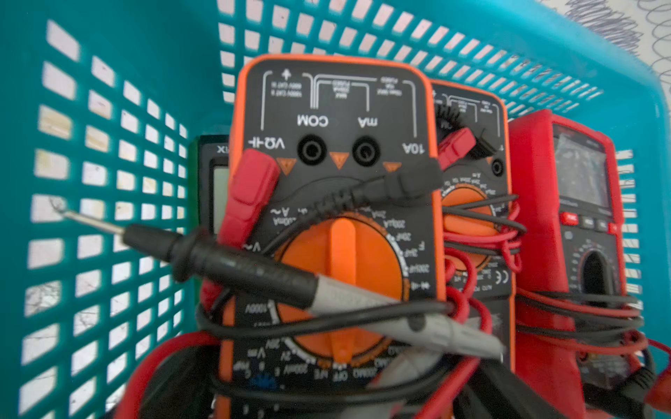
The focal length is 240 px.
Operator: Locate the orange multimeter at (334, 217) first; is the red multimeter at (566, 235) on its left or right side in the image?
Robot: right
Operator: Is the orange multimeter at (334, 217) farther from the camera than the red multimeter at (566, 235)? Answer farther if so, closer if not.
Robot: closer
